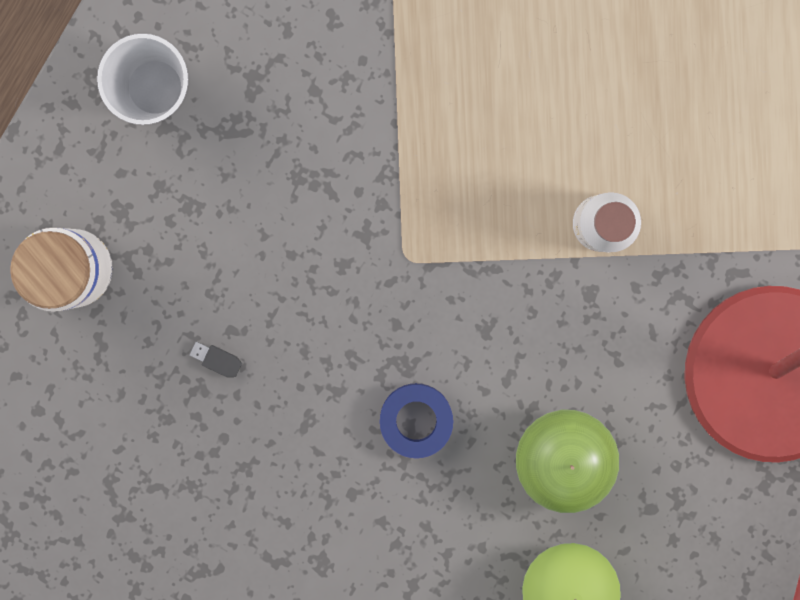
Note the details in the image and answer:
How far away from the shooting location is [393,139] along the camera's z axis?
5.213 ft

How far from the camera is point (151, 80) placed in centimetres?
158.3

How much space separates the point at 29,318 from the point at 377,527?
1.058 ft

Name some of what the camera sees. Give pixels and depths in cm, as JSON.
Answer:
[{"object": "jar", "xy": [61, 269], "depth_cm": 147.5}, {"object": "cup", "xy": [142, 79], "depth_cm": 158.3}]

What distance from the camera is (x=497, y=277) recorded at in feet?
5.223

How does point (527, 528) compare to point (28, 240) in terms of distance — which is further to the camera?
point (527, 528)

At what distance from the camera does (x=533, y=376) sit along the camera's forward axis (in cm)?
159.4

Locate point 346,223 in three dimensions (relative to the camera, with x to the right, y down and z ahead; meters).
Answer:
(-0.042, -0.061, 1.591)

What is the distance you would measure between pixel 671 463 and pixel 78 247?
0.498 metres

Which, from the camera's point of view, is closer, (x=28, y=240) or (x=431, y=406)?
(x=28, y=240)

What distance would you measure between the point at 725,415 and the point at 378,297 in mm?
289

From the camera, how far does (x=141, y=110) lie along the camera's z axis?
5.183 ft

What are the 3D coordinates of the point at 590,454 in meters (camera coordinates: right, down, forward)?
(0.145, 0.117, 1.524)

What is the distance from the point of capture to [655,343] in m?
1.594

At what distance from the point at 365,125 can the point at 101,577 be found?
16.40 inches

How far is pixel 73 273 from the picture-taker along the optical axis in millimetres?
1475

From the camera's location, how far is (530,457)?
5.033 feet
